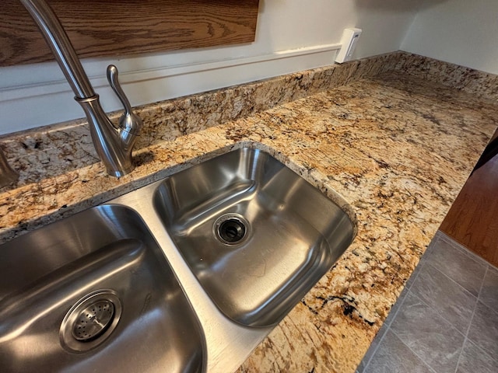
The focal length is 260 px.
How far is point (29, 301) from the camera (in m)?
0.41
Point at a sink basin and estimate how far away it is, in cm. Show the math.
Location: (251, 232)
Endpoints: (164, 179), (321, 276)
Size in the image = √((321 − 164)² + (276 − 179)²) = 185 px
Physical size ≈ 35.6 cm
Distance = focal length × physical size ÷ size in the image = 260 × 35.6 ÷ 185 = 50.0 cm
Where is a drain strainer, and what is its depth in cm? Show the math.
Location: (90, 321)
Endpoints: (64, 347), (117, 294)
Size in the image = √((117 − 64)² + (347 − 294)²) = 75 px
Physical size ≈ 11.7 cm
Distance = focal length × physical size ÷ size in the image = 260 × 11.7 ÷ 75 = 40.6 cm
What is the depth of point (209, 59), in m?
0.49
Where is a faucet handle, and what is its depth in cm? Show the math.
Location: (128, 113)
Endpoints: (109, 65), (135, 134)
Size in the image = √((135 − 109)² + (134 − 65)²) = 74 px
Physical size ≈ 11.0 cm
Distance = focal length × physical size ÷ size in the image = 260 × 11.0 ÷ 74 = 38.6 cm
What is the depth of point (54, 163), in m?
0.41
